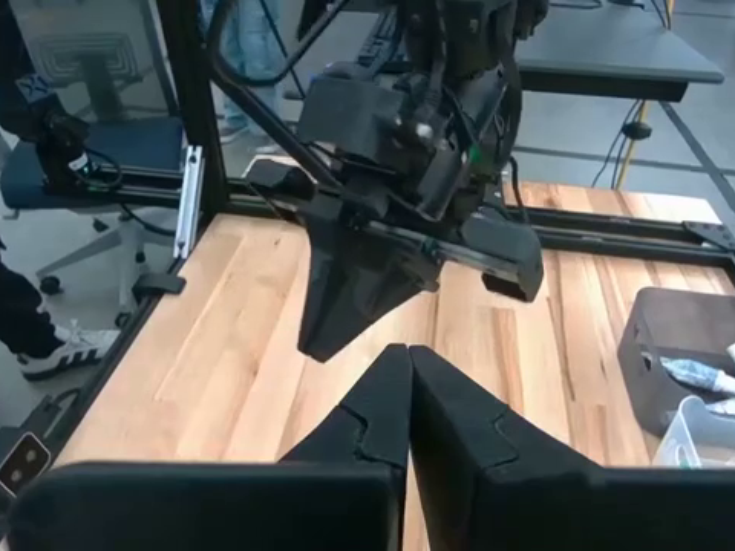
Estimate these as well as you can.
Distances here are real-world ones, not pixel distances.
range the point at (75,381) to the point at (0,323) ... 0.9 feet
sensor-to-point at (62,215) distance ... 6.6 feet
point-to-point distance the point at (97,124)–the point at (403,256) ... 6.0 feet
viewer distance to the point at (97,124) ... 5.6 feet
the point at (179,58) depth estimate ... 1.9 feet
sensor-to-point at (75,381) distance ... 4.7 feet
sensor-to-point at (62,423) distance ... 1.5 feet
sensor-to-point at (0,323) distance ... 4.2 feet
